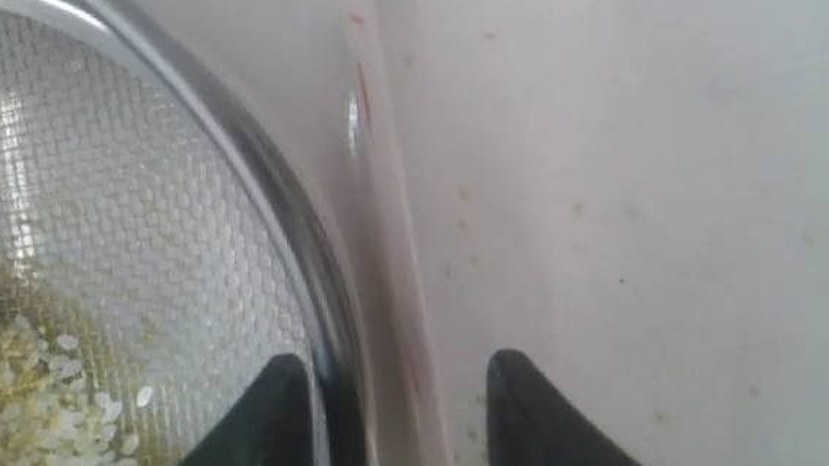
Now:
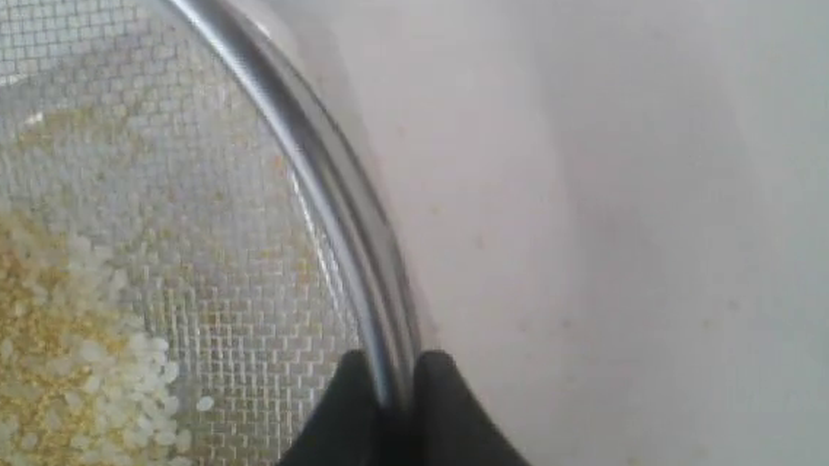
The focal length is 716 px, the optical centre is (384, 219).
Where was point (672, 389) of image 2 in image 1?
[722, 336]
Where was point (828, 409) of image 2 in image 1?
out of view
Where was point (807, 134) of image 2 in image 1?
out of view
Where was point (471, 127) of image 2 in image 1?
out of view
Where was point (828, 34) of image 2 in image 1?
out of view
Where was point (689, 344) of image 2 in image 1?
[756, 285]
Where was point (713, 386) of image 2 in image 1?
[772, 339]
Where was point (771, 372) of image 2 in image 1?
out of view
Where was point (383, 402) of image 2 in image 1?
on the gripper
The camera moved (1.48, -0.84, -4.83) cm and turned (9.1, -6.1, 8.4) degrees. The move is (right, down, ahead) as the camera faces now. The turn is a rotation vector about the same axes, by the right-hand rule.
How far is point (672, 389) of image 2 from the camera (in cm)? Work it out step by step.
In image 1: (722, 336)
Lens distortion: small
Corrected for the turn = (722, 336) rotated by (-9.1, 6.1, -8.4) degrees = (859, 405)
Parallax in x = 859 − 672 = 187 px
Pixels from centre = 859 − 384 = 475 px
Depth = (focal length × move right − pixels from centre × move ahead) ÷ parallax = (716 × 1.48 − 475 × (-4.83)) ÷ 187 = (1059.68 − (-2294.25)) ÷ 187 = 3353.93 ÷ 187 = 17.9 cm
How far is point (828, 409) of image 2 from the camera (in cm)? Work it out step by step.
In image 1: out of view, so can't triangulate
Estimated depth ≈ 17.1 cm
